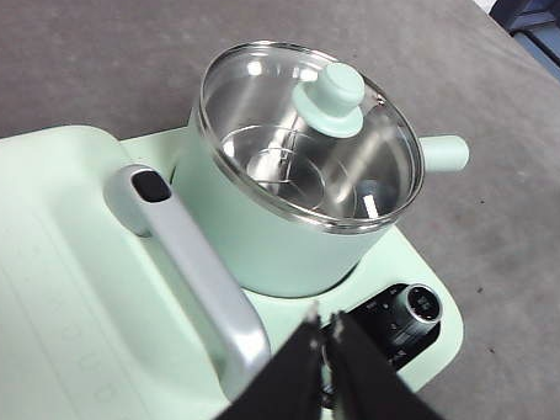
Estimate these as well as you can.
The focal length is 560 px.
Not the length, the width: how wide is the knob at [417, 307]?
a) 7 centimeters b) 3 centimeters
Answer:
b) 3 centimeters
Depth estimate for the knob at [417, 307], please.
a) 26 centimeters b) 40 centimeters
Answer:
b) 40 centimeters
